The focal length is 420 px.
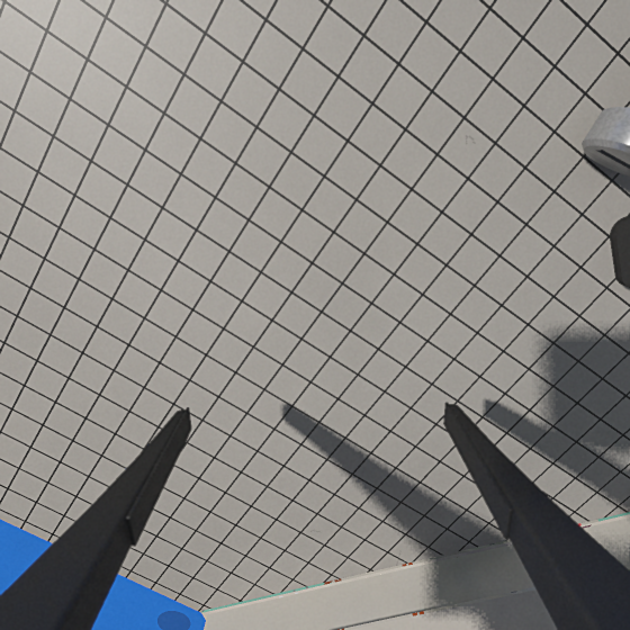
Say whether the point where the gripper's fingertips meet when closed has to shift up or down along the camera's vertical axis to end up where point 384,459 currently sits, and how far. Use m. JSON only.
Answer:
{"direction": "down", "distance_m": 0.026}

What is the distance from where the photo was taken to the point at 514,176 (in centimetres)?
11.9

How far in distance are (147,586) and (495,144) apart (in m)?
0.206

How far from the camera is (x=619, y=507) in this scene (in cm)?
15.9

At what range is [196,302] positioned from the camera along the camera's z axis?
13.3 cm

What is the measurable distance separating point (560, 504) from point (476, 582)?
43mm

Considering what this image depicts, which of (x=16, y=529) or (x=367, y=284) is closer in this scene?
(x=367, y=284)

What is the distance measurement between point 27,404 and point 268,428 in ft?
0.273

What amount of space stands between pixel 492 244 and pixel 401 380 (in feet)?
0.169

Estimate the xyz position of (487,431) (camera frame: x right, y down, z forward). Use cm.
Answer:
(6.0, 4.1, 14.8)

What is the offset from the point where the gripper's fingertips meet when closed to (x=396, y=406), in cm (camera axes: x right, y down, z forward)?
(2.7, 0.5, 3.5)

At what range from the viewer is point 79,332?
13.6 cm

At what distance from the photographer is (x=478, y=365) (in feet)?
0.456

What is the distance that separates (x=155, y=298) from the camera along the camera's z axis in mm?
132

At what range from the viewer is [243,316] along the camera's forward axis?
0.134 metres

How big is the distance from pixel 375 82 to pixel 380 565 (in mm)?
172

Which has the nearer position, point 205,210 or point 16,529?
point 205,210

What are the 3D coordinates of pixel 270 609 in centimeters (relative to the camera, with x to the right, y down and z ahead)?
(-1.8, 11.9, 17.1)

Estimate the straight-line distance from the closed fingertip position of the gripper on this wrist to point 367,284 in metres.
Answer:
0.044

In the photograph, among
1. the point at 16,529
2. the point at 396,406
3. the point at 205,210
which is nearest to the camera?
the point at 205,210

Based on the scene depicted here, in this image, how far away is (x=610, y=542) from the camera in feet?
0.500

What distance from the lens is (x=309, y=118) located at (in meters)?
0.115

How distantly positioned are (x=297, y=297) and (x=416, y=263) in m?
0.038

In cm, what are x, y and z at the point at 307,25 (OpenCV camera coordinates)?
(-0.2, -7.4, 10.8)

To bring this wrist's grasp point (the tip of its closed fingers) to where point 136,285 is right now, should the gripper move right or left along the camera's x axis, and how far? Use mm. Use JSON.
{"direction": "left", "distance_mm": 56}

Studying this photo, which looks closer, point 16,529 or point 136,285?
point 136,285

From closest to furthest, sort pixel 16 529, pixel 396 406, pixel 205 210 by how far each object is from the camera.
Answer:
pixel 205 210 < pixel 396 406 < pixel 16 529
